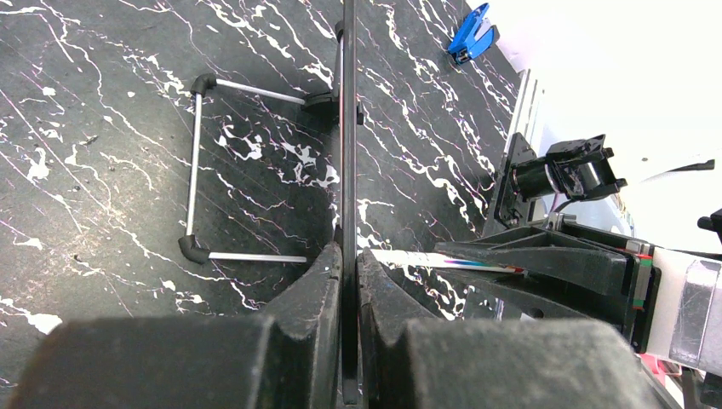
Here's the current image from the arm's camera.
What's the camera depth reading for pixel (624, 45)? Tell me briefly.
=> Around 642 millimeters.
How far from the camera would you say pixel (186, 307) is? Answer in a sentence.
=> I'd say 267 millimeters.
how far away is pixel (146, 192) from pixel (624, 45)
Tell me briefly.
=> approx 784 millimeters
Depth estimate for pixel (488, 245), please. Answer in a sentence.
=> That's 274 millimeters.
Length of the straight line joining pixel (488, 245) and pixel (472, 204)? Answer in a sentence.
=> That's roughly 261 millimeters.
Tell me: pixel (146, 192) or pixel (399, 179), which is nearer the camera? Answer in a sentence.
=> It looks like pixel (146, 192) is nearer.
What's the distance between pixel (326, 312) and pixel (186, 307)? Tell me briefly.
=> 225 millimeters or so.
